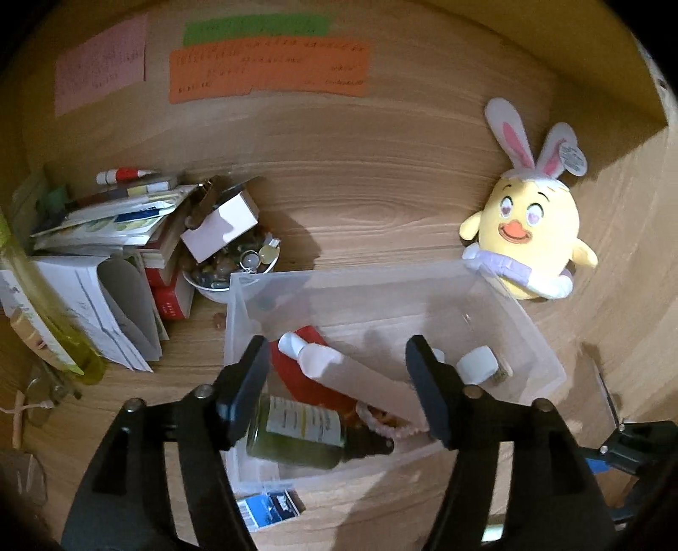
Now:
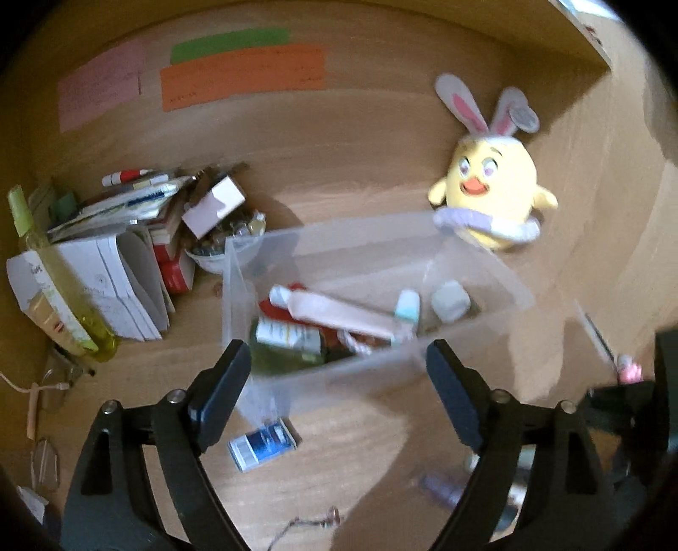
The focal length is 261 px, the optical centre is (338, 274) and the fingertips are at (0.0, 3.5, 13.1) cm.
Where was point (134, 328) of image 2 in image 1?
[121, 356]
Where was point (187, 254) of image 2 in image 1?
[185, 279]
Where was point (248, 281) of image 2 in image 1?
[254, 320]
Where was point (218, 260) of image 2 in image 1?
[220, 291]
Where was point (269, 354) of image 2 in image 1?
[274, 436]
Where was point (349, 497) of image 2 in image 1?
out of view
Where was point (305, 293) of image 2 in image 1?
[321, 347]
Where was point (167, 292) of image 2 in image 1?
[160, 319]
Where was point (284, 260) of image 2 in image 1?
[298, 295]
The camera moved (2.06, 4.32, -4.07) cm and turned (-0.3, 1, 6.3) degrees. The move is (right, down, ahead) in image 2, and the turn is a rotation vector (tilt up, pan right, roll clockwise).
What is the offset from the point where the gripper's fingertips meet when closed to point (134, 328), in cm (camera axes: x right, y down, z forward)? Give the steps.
Match in image 1: (121, 356)
Lens distortion: too large to triangulate
Estimated depth ≈ 21.6 cm
Right of the camera ≈ -22.4 cm
Down from the camera ≈ 5.9 cm
From the fingertips = (right, down, depth) − fingertips = (-22.4, 5.9, 21.6) − (0.0, 3.5, 13.1) = (-22.4, 2.4, 8.5) cm
If I closed now, would that point be between the fingertips? no
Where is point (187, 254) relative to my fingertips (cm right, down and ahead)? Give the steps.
Match in image 1: (185, 279)
Lens distortion: too large to triangulate
Estimated depth ≈ 28.1 cm
Right of the camera ≈ -18.6 cm
Down from the camera ≈ -2.4 cm
From the fingertips = (right, down, depth) − fingertips = (-18.6, -2.4, 28.1) − (0.0, 3.5, 13.1) = (-18.6, -5.9, 15.0) cm
If I closed now, would that point be between the fingertips? no
